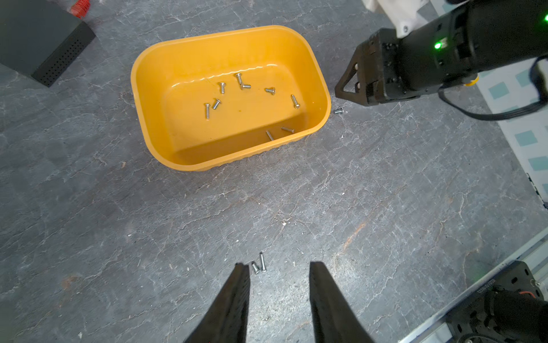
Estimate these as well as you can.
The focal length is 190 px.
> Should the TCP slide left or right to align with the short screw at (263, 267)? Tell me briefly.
Left, that's it.
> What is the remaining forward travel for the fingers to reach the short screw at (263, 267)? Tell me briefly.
Approximately 0.118 meters.
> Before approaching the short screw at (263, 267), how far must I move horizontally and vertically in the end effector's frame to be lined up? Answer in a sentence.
Move the gripper 0.017 meters to the left and 0.151 meters down.
